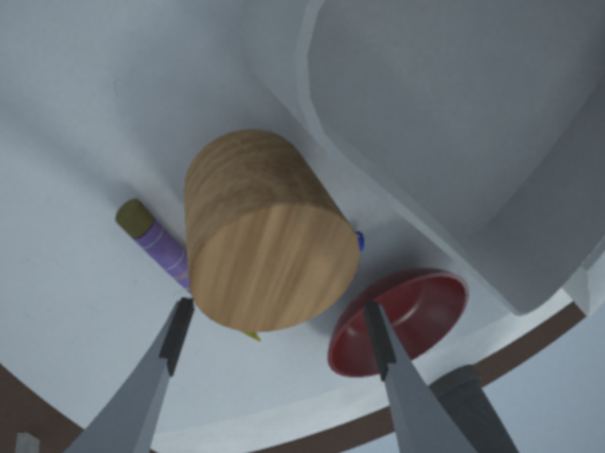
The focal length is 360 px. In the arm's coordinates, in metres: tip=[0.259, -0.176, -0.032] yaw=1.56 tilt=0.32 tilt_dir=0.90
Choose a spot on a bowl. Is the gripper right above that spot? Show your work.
Bowl: at (406, 312)
Going straight down, the gripper lands at: (258, 242)
Gap right in the image ≈ 0.105 m
Gap up in the image ≈ -0.082 m
Image right, in the arm's axes = (cos(yaw), sin(yaw)) = (cos(1.56), sin(1.56)) = (0.011, 1.000)
Image up, in the arm's axes = (-sin(yaw), cos(yaw)) = (-1.000, 0.011)
Move = gap right × image right + gap up × image up = 0.105 × (0.011, 1.000) + (-0.082) × (-1.000, 0.011) = (0.083, 0.104) m
New position = tip + move = (0.259, -0.176) + (0.083, 0.104) = (0.342, -0.072) m
Distance to move = √(0.083² + 0.104²) = 0.133 m
Lined up (within 0.02 m)? 0.133 ≥ 0.02, so no
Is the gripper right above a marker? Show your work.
Marker: at (157, 242)
Going straight down, the gripper lands at: (258, 242)
Gap right in the image ≈ -0.044 m
Gap up in the image ≈ 0.019 m
Image right, in the arm's axes = (cos(yaw), sin(yaw)) = (cos(1.56), sin(1.56)) = (0.011, 1.000)
Image up, in the arm's axes = (-sin(yaw), cos(yaw)) = (-1.000, 0.011)
Move = gap right × image right + gap up × image up = -0.044 × (0.011, 1.000) + 0.019 × (-1.000, 0.011) = (-0.019, -0.044) m
New position = tip + move = (0.259, -0.176) + (-0.019, -0.044) = (0.240, -0.220) m
Distance to move = √((-0.019)² + (-0.044)²) = 0.048 m
Lined up (within 0.02 m)? 0.048 ≥ 0.02, so no
